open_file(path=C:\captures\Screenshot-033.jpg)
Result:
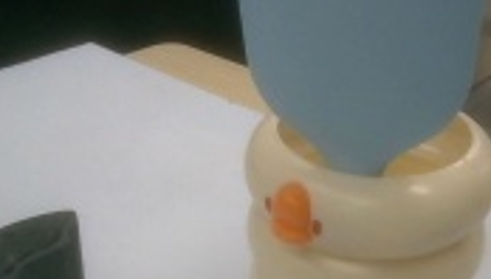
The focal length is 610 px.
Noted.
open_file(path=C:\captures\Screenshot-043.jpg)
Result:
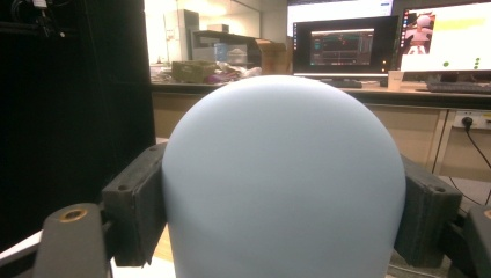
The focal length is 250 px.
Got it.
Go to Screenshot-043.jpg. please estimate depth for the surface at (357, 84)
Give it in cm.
Looking through the camera, the surface at (357, 84) is about 145.1 centimetres away.
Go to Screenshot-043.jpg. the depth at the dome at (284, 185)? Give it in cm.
By my estimate, the dome at (284, 185) is 6.7 centimetres from the camera.
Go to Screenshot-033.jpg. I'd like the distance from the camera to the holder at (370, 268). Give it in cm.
The photo places the holder at (370, 268) at a depth of 22.1 centimetres.
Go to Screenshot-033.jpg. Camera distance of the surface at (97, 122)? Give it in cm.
Looking through the camera, the surface at (97, 122) is about 48.0 centimetres away.
